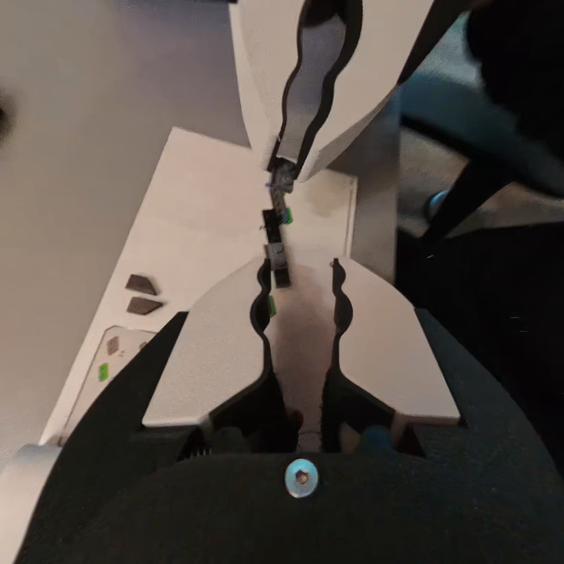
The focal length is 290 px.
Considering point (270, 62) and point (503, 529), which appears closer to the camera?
point (503, 529)

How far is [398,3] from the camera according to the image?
0.096 metres

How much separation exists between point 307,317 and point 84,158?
6.31 inches

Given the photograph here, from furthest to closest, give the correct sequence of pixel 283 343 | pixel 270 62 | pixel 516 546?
pixel 283 343, pixel 270 62, pixel 516 546

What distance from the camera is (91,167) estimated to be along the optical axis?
0.175m

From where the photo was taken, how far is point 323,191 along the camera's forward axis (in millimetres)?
191

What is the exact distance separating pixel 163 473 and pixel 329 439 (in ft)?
0.363

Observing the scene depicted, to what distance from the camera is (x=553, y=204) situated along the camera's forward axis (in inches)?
45.49

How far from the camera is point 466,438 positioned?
5.7cm

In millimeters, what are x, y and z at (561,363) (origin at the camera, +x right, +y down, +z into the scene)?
(147, 43, 140)

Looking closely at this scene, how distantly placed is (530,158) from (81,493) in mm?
413

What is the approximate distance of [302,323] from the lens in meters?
0.160

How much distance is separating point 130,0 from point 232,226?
0.204m

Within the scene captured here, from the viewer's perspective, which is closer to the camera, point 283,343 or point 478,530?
point 478,530

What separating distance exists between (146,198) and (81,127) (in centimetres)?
6.3

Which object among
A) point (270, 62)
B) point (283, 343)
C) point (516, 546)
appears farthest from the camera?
point (283, 343)

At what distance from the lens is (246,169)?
0.619 ft

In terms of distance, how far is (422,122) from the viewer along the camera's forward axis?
0.278m

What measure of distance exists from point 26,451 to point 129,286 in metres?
0.075

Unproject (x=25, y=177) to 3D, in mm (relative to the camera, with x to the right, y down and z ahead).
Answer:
(-140, -58, 167)

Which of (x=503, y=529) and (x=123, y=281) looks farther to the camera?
(x=123, y=281)

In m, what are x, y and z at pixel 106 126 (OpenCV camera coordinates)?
(-0.108, -0.097, 0.185)

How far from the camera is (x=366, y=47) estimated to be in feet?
0.337
